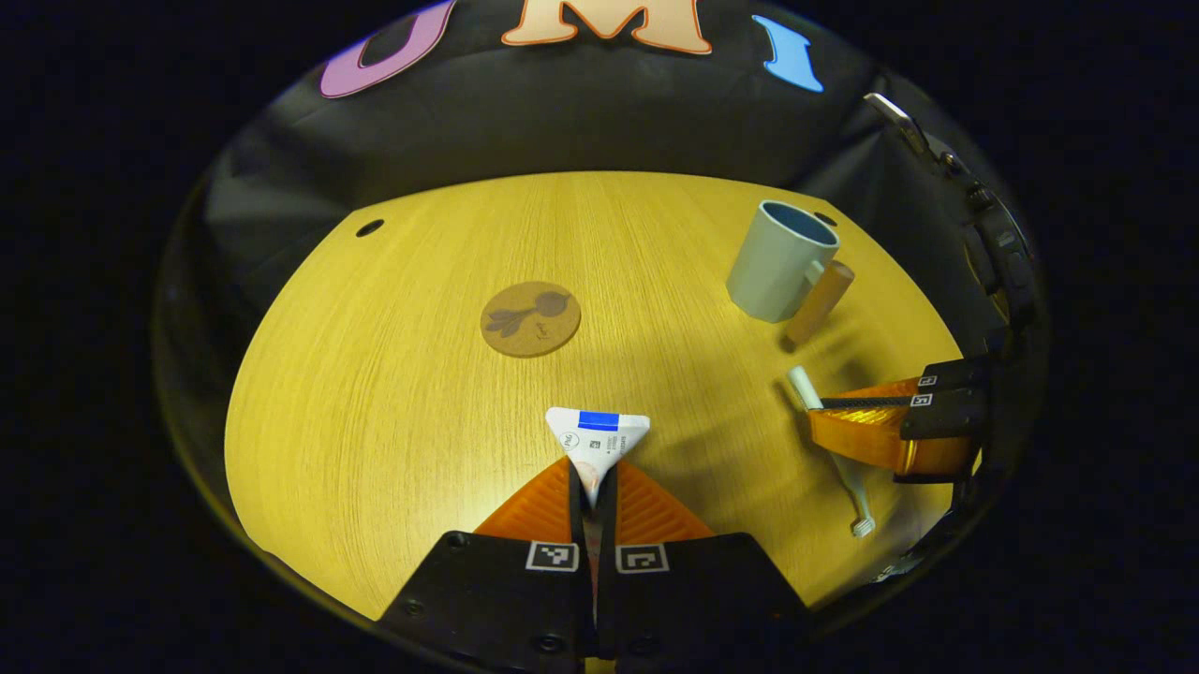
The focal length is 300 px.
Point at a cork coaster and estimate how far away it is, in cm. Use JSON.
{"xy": [531, 318], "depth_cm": 21.3}
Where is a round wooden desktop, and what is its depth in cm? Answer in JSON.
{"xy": [394, 393], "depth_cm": 17.4}
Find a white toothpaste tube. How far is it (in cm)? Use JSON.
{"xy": [596, 436], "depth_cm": 13.0}
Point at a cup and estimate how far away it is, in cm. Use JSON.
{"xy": [777, 261], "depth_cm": 17.3}
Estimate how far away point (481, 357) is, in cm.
19.6
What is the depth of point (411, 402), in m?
0.171
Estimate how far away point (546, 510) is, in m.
0.093
